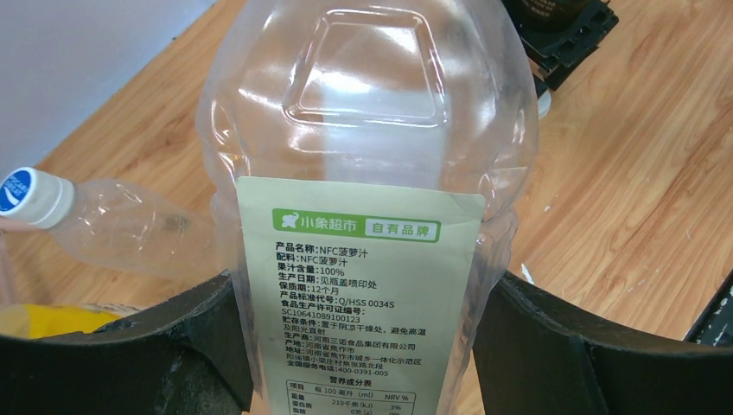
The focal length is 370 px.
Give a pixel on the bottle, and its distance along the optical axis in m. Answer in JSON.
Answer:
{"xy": [371, 155], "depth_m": 0.071}

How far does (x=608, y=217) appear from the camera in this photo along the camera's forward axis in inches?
12.93

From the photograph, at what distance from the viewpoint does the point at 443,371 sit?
0.320ft

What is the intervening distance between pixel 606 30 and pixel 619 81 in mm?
102

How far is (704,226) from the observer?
1.012 feet

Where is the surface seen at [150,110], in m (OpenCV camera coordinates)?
(-0.308, -0.139, 0.513)

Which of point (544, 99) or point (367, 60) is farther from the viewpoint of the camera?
point (544, 99)

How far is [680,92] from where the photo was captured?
0.36 metres

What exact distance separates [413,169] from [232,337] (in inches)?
2.66

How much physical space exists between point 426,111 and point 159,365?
0.216 feet

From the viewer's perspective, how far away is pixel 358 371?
9.8cm

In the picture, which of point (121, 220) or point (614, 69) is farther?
point (614, 69)

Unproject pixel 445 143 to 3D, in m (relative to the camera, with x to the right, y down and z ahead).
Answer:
(0.014, -0.013, 0.072)

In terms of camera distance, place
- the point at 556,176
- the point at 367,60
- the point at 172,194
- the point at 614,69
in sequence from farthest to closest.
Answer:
the point at 172,194, the point at 614,69, the point at 556,176, the point at 367,60

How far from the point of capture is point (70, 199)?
216 millimetres

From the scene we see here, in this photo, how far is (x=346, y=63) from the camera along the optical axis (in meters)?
0.07

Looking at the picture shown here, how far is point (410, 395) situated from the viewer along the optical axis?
0.10 metres

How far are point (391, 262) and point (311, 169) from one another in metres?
0.03
